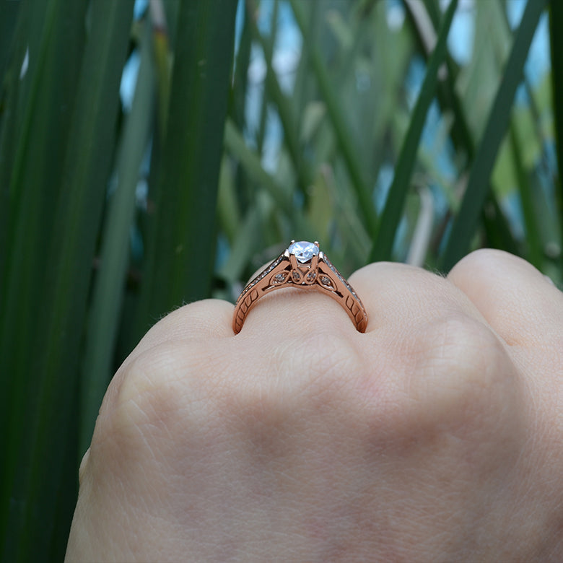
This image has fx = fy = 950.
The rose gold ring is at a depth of 16.4 cm.
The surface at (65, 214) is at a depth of 19.3 cm.
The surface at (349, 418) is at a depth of 13.2 cm.
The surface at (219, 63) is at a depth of 18.8 cm.
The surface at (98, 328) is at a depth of 21.9 cm.
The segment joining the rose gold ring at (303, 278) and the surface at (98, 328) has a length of 7.3 cm.
